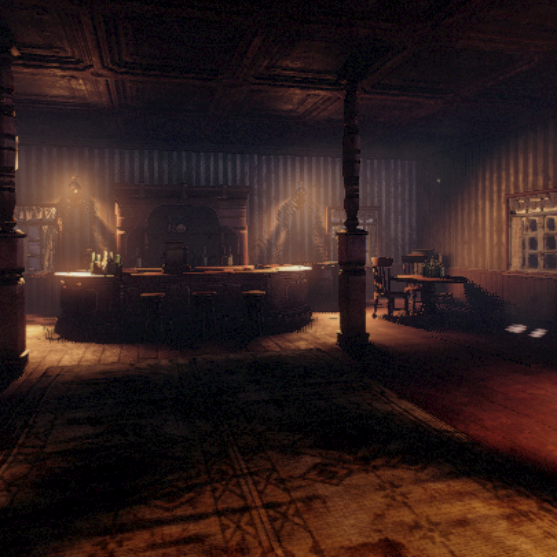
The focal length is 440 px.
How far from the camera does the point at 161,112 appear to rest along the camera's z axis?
7.83 metres

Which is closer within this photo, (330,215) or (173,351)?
(173,351)

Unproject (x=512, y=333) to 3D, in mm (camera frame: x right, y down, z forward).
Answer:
(3757, 859, 7441)

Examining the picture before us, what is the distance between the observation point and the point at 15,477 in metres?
2.75

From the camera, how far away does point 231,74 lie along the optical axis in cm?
618

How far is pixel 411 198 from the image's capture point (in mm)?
12258

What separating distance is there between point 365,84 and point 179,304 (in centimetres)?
477

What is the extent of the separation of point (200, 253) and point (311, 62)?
5471mm

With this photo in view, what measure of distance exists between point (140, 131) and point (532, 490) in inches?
352

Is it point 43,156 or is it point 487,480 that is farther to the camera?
point 43,156

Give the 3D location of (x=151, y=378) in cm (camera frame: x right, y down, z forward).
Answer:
(-138, 107, 475)

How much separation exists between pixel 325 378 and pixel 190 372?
150cm

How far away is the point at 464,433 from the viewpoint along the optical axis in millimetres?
3582

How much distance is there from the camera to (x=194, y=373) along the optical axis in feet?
16.2

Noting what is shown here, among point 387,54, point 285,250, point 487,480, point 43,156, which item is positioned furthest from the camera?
point 285,250

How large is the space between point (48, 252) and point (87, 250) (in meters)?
1.05

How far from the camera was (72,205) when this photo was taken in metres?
9.68

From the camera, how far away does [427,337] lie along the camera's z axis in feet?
23.3

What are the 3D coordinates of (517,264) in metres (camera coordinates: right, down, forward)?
(4.77, -0.31, 9.14)

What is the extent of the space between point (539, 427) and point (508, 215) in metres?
6.62

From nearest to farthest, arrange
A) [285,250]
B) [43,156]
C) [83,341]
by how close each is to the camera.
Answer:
1. [83,341]
2. [43,156]
3. [285,250]

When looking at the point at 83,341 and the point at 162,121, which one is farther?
the point at 162,121

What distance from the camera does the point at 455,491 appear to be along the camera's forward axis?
269cm
